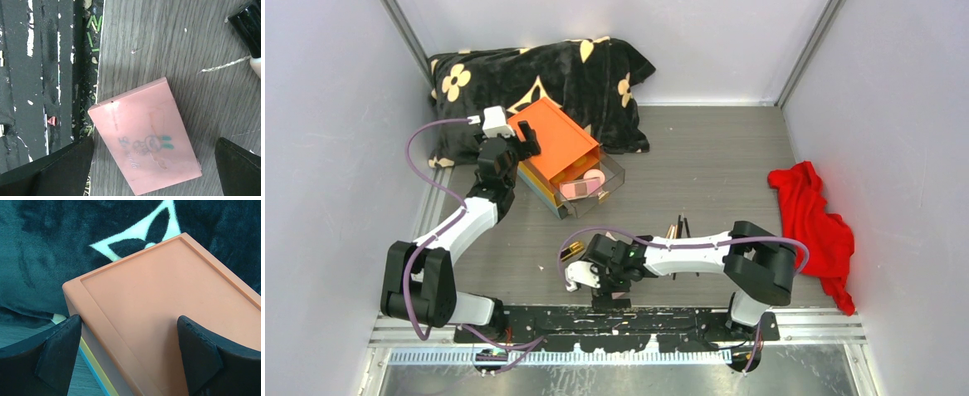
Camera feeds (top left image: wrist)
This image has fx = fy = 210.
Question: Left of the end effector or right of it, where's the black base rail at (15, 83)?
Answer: Left.

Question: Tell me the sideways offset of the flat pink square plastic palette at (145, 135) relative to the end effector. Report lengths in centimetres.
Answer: Left: 0.4 centimeters.

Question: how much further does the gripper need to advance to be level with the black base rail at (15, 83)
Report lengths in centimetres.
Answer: 1.7 centimeters.

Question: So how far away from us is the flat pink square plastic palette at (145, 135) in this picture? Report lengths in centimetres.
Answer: 13.4 centimeters.

